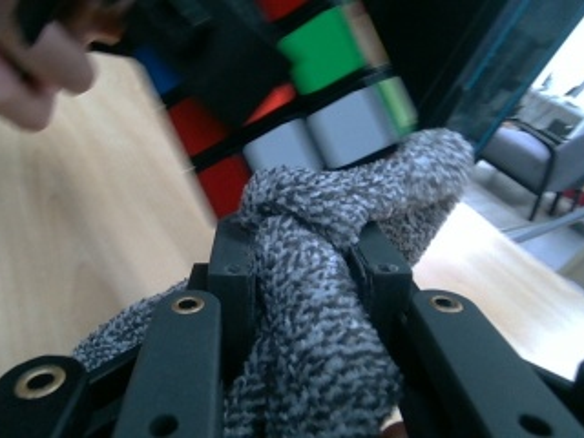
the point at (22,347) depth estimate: 14.9 cm
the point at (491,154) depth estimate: 283.0 cm
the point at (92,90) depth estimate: 35.1 cm
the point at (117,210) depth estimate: 23.7 cm
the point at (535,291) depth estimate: 40.0 cm
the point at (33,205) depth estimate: 21.1 cm
